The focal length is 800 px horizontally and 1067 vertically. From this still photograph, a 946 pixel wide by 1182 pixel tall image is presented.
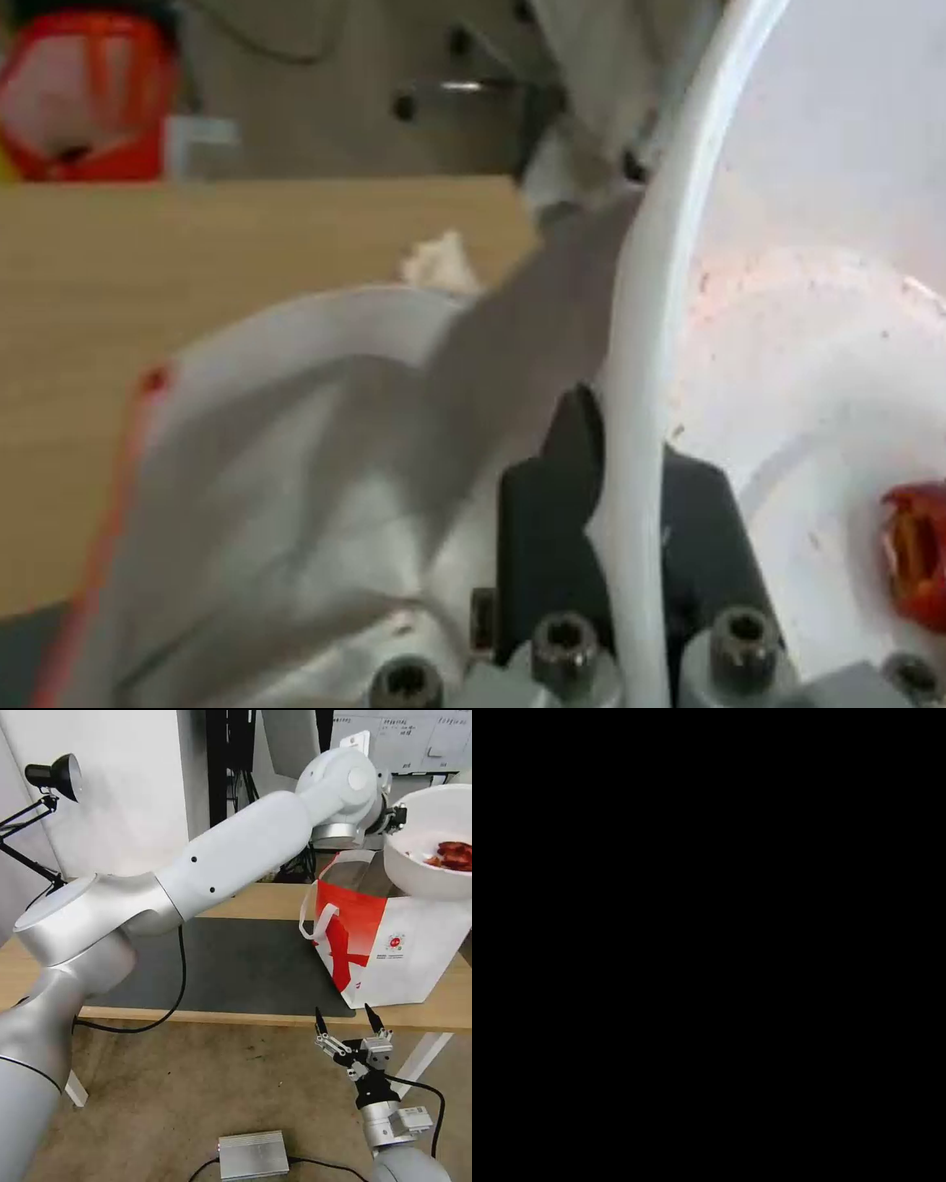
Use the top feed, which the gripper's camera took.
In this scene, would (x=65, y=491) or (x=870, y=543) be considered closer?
(x=870, y=543)

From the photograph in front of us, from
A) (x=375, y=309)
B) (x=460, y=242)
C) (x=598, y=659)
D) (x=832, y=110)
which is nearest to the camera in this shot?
(x=598, y=659)

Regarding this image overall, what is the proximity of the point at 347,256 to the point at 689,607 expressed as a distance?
59.8cm

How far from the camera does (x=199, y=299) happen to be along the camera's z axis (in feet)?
1.99

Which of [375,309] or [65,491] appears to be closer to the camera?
[375,309]

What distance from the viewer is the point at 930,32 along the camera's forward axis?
0.19 metres

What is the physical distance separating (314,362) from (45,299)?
1.243 ft

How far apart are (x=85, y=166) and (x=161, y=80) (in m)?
0.18

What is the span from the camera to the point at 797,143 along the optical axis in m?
0.20

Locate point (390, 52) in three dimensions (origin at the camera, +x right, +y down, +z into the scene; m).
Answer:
(-0.218, -0.616, 2.248)

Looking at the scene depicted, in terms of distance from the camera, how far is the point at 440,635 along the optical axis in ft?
1.60

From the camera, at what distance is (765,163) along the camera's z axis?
0.19 meters

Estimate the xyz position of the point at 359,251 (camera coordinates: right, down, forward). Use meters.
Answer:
(-0.095, -0.065, 0.693)

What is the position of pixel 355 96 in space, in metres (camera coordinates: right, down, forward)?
(-0.292, -0.492, 2.105)

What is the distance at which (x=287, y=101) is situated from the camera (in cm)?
199.6

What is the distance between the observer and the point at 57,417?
51.7 centimetres

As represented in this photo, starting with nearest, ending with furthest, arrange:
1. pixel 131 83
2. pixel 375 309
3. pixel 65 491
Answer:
pixel 375 309 → pixel 65 491 → pixel 131 83

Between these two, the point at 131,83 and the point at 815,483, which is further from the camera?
the point at 131,83

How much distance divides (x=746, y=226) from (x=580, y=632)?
12.7 centimetres

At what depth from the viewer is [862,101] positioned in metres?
0.20

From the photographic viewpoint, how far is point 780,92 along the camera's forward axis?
185 mm

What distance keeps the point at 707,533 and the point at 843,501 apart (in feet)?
0.33

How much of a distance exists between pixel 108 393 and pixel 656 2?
1.31 metres
